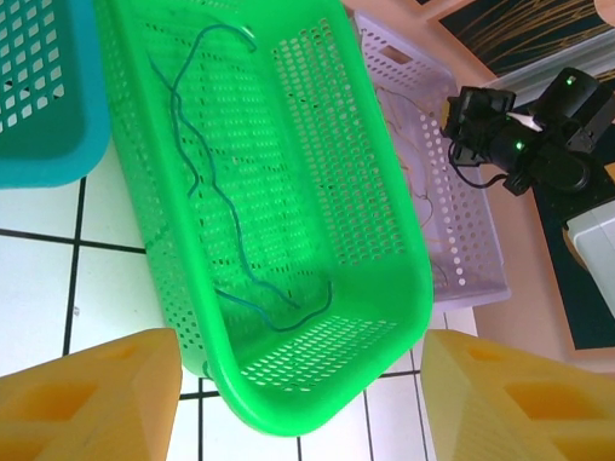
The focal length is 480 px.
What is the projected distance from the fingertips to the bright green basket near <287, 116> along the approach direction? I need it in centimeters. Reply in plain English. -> The fingertips would draw level with the bright green basket near <287, 116> after a forward move of 40.8 centimeters.
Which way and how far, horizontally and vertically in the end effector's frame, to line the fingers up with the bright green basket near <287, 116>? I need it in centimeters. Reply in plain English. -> The sideways and vertical offset from the gripper's axis to the bright green basket near <287, 116> is 1.1 centimeters to the left and 9.4 centimeters down.
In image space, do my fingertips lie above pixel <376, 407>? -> Yes.
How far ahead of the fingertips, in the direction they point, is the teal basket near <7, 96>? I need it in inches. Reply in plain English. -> In the gripper's forward direction, the gap from the tips to the teal basket near <7, 96> measures 7.3 inches.
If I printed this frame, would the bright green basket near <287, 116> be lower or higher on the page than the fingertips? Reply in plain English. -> In the frame, the bright green basket near <287, 116> appears higher than the fingertips.
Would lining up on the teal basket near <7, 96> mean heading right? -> no
